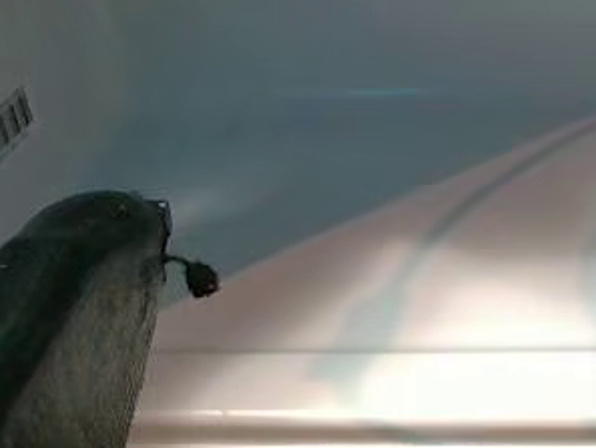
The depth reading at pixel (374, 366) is 28.3 cm.
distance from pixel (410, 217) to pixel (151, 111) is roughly 15.3 cm
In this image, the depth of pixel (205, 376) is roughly 29.1 cm.
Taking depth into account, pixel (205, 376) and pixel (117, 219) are 21.0 cm apart.
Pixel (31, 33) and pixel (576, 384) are 24.8 cm apart.
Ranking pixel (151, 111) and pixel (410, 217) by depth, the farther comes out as pixel (151, 111).
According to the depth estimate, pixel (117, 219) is 8.8 cm from the camera.
